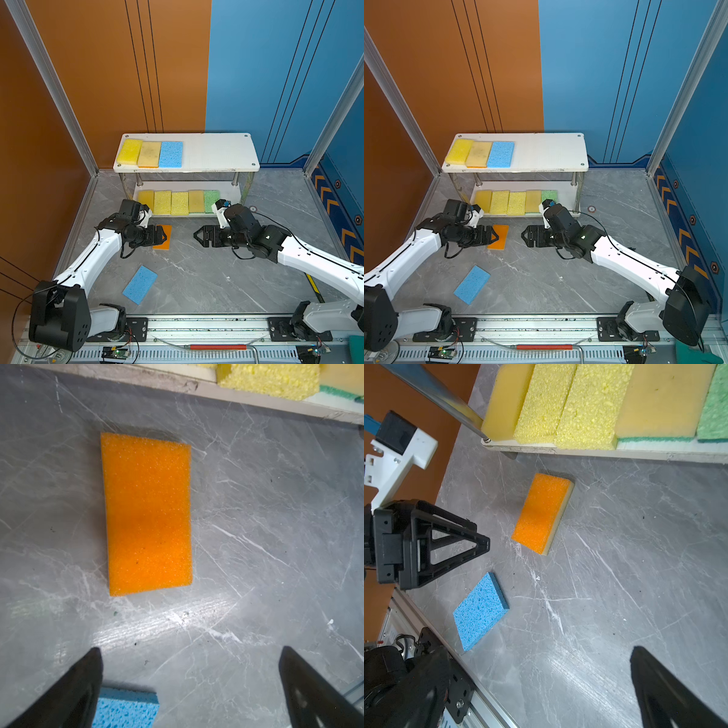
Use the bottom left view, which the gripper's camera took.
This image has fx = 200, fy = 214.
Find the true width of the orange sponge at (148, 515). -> roughly 2.7 in
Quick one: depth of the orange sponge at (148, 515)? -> 6.5 in from the camera.
